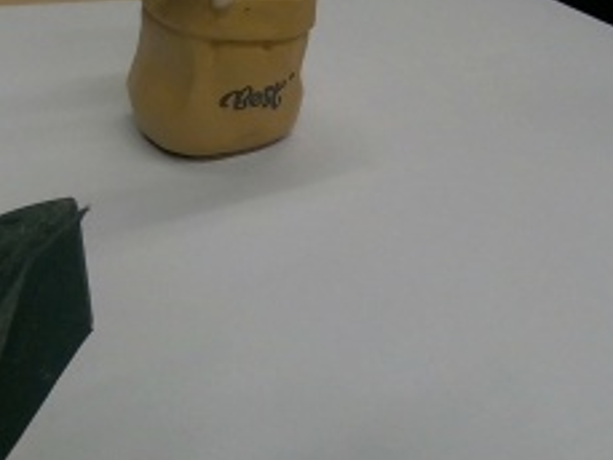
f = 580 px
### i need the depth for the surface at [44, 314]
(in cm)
It's roughly 7.5 cm from the lens.

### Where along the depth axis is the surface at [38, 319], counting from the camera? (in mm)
Roughly 74 mm.

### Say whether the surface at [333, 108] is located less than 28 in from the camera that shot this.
Yes

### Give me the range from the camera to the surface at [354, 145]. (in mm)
Somewhere near 304 mm.

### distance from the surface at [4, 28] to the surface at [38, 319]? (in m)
Just about 0.336 m.

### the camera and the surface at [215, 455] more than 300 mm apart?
No

